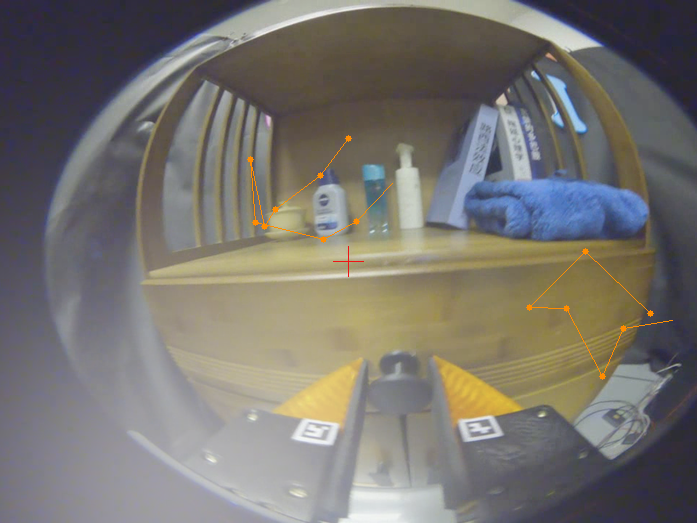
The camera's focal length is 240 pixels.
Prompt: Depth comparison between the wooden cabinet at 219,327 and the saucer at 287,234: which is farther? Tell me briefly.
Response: The saucer.

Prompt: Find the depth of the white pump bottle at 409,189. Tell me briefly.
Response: Close to 16.0 inches.

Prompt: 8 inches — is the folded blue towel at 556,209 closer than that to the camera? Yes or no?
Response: yes

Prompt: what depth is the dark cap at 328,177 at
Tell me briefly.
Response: Roughly 16.2 inches.

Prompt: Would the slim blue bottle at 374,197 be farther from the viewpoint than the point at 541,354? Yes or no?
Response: yes

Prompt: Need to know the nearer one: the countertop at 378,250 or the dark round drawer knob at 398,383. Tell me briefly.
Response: Closer: the dark round drawer knob

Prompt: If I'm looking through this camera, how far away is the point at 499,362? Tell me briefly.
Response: Roughly 5.2 inches from the viewpoint.

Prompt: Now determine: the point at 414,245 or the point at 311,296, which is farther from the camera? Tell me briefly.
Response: The point at 414,245.

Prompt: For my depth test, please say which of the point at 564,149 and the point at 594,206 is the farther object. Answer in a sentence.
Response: That would be the point at 564,149.

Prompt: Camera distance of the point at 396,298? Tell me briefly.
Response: Estimated at 5.3 inches.

